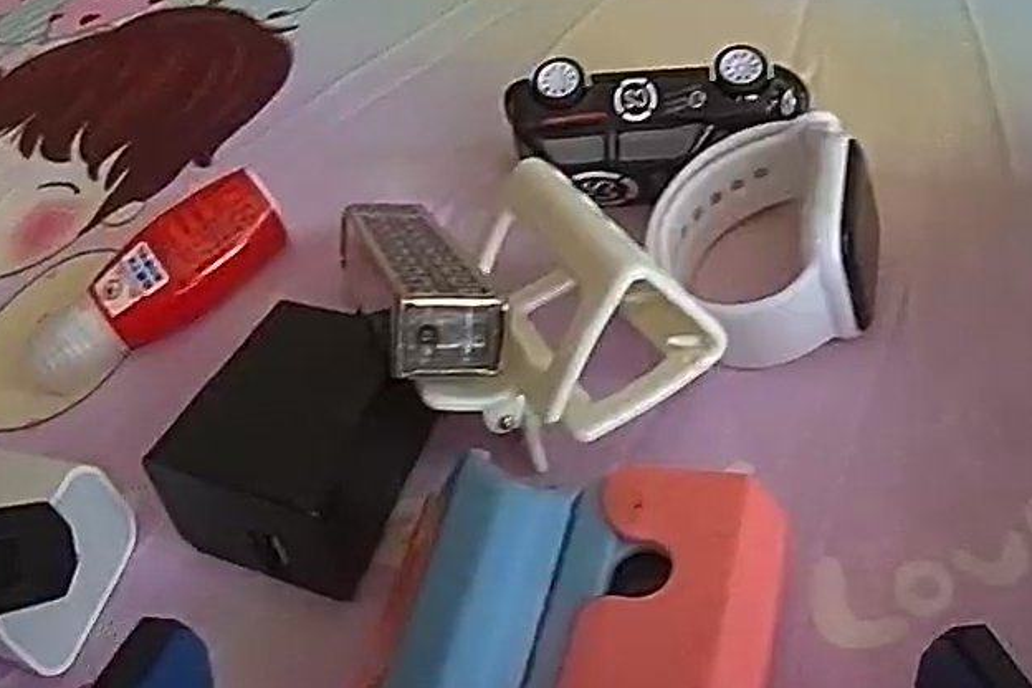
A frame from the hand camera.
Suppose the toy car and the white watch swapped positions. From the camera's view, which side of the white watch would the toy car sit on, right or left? Right.
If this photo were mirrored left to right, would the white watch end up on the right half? No.
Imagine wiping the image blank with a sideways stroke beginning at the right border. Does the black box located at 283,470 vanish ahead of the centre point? No.
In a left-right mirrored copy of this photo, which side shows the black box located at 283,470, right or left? Right.
